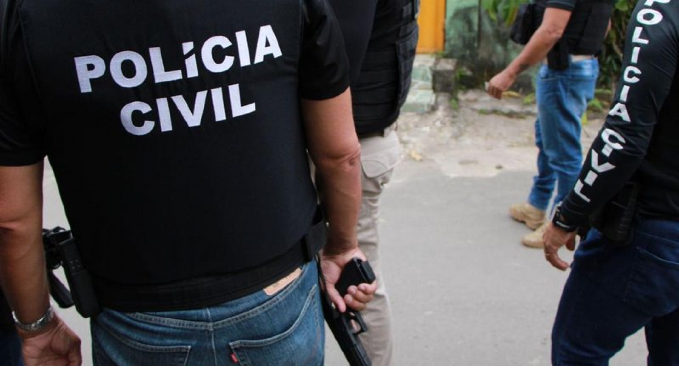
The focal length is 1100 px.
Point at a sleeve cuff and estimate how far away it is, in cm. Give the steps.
Location: (325, 91)
Opposite edges: (300, 96), (348, 86)
Size in pixels = √((348 - 300)² + (96 - 86)²) = 49 px
True size ≈ 8.7 cm
Depth = focal length · true size / size in pixels = 1100 · 8.7 / 49 = 195.3 cm
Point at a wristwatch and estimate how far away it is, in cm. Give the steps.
Location: (36, 323)
Opposite edges: (16, 325), (53, 316)
Size in pixels = √((53 - 16)² + (325 - 316)²) = 38 px
True size ≈ 7.2 cm
Depth = focal length · true size / size in pixels = 1100 · 7.2 / 38 = 208.4 cm
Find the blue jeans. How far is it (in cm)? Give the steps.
Location: (219, 331)
Opposite edges: (93, 346), (321, 321)
Size in pixels = √((321 - 93)² + (346 - 321)²) = 229 px
True size ≈ 40.7 cm
Depth = focal length · true size / size in pixels = 1100 · 40.7 / 229 = 195.5 cm
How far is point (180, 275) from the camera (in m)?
1.90
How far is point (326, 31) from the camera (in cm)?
189.2
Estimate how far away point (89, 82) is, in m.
1.75
